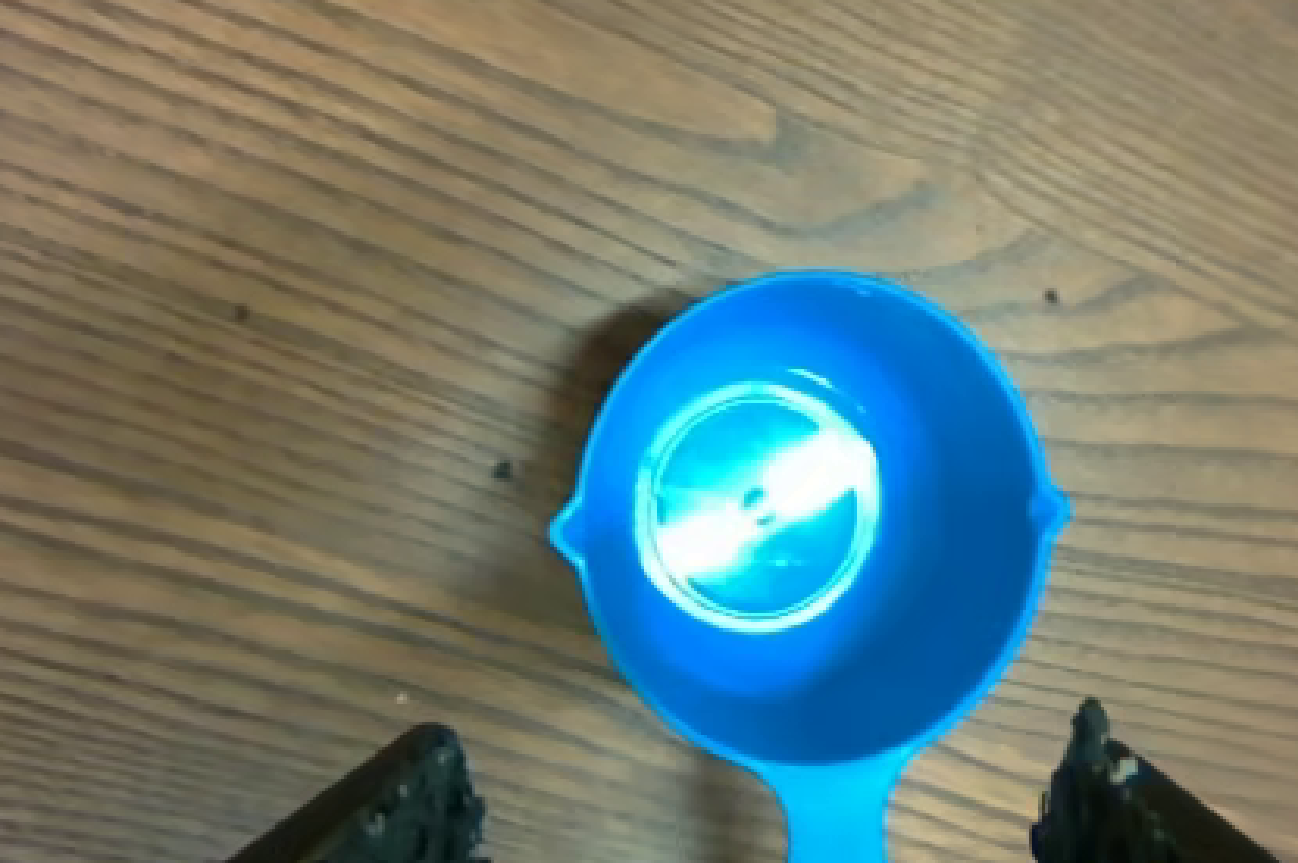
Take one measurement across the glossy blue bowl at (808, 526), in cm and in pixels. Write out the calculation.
Real size ≈ 8.0 cm
Edges: (555, 522), (987, 689)
Size in pixels = √((987 - 555)² + (689 - 522)²) = 463 px
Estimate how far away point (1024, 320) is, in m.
0.243
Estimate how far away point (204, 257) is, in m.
0.196
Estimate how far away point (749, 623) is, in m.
0.210
